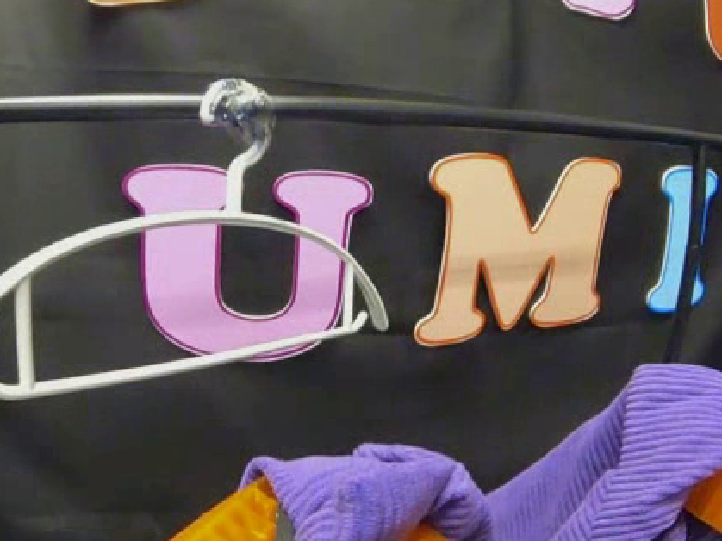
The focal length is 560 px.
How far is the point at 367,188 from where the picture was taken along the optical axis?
0.66 meters

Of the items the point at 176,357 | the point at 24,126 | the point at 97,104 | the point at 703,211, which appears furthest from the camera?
the point at 176,357

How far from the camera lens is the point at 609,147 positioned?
28.09 inches

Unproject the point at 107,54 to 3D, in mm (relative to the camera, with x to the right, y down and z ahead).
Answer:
(-303, -293, 565)

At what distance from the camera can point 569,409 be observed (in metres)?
0.80

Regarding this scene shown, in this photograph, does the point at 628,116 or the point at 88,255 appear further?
the point at 628,116

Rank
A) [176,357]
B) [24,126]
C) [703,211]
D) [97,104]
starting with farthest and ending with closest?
[176,357]
[24,126]
[703,211]
[97,104]

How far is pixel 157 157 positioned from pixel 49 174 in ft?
0.45

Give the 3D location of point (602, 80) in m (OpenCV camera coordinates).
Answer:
(0.366, -0.309, 0.718)

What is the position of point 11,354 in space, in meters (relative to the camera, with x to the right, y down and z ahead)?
(-0.436, 0.131, 0.590)

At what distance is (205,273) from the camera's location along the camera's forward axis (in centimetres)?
64.6

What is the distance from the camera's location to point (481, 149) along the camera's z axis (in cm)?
67.9

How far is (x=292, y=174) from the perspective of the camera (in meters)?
0.64

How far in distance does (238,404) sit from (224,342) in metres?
0.10

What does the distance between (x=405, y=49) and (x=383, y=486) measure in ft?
2.09

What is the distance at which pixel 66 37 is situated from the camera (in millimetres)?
547

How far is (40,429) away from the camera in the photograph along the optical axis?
0.62m

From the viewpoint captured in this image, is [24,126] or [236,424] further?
[236,424]

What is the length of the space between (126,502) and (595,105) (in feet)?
3.08

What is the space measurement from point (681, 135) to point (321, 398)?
1.836 feet

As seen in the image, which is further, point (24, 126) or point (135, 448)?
point (135, 448)

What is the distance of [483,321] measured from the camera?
2.403 feet

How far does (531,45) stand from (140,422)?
781 mm
